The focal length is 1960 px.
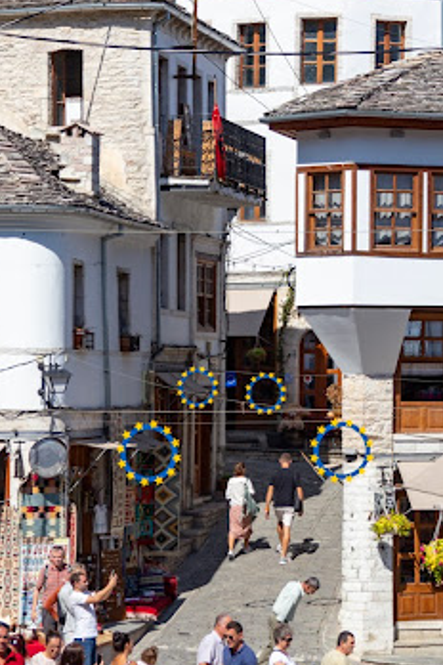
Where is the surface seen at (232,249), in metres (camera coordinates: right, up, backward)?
(0.25, 1.95, -46.04)

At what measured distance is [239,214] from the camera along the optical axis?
151 feet

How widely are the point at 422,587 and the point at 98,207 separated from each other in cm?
826

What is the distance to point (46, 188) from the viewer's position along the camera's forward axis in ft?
106

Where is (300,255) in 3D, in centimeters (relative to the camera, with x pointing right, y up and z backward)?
(129, 126, -3185)

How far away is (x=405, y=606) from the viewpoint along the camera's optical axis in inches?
1247

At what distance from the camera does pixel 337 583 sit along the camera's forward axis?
1314 inches

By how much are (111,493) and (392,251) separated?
6.73 metres

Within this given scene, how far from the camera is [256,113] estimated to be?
46167 mm

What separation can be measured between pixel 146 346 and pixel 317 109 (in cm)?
684

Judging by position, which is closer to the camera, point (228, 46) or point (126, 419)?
point (126, 419)

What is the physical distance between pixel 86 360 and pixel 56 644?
45.0 feet

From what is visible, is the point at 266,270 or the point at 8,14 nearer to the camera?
the point at 8,14

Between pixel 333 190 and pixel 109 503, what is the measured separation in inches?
270

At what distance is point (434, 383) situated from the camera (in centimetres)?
3202

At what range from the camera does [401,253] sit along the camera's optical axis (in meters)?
31.4

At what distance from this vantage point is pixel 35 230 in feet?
105

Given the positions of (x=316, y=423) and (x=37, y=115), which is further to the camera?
(x=316, y=423)

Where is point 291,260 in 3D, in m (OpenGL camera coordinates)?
(1.62, 1.66, -45.57)

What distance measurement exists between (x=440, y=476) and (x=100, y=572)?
10.7 meters

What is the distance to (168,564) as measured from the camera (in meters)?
35.2
